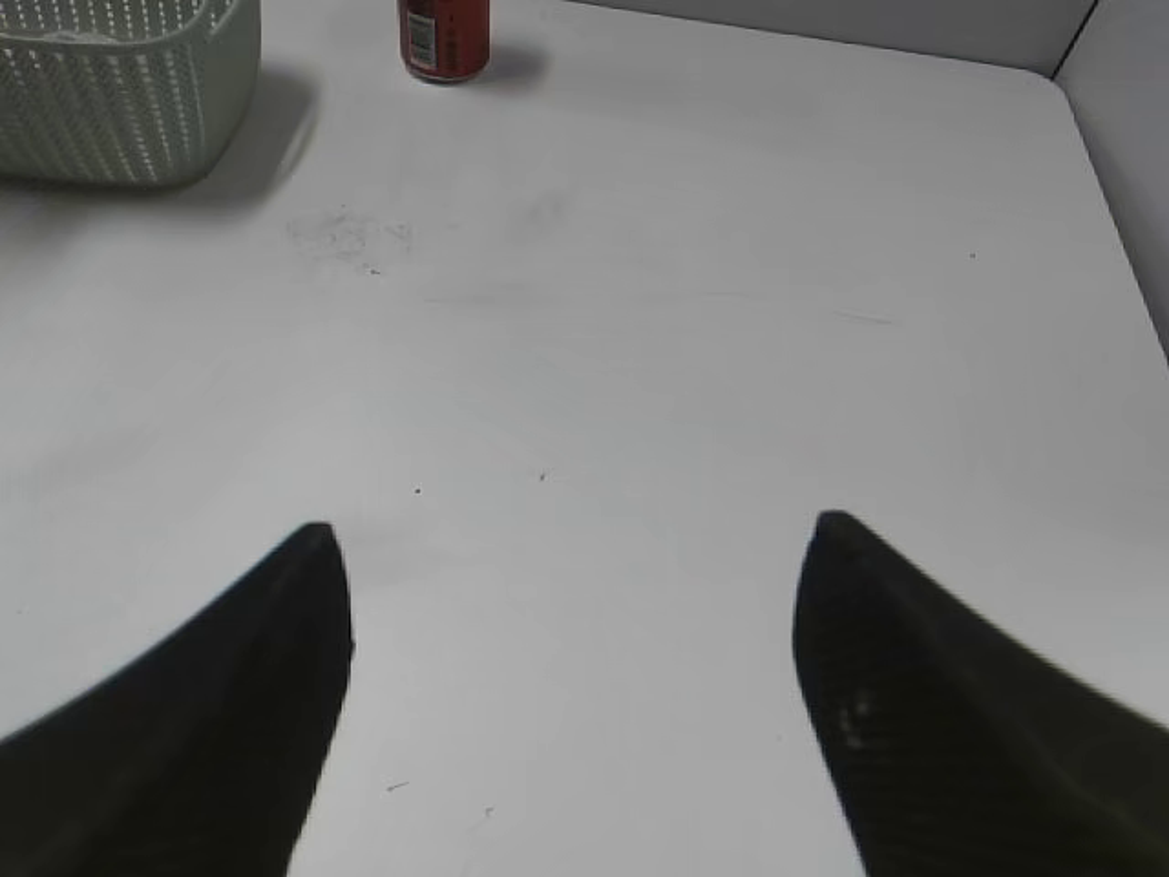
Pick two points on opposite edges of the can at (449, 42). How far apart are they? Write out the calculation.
Real size ≈ 5.3 cm
Edge pixels: (400, 42), (490, 42)
Apparent size = 490 − 400 = 90 px
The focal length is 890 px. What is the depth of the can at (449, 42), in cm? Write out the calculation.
Depth = focal length × real size ÷ apparent size = 890 × 5.3 ÷ 90 = 52.4 cm
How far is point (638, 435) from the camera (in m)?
0.393
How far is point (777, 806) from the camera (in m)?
0.300
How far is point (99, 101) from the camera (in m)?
0.409
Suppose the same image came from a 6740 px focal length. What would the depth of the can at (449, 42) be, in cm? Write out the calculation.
Depth = focal length × real size ÷ apparent size = 6740 × 5.3 ÷ 90 = 396.9 cm
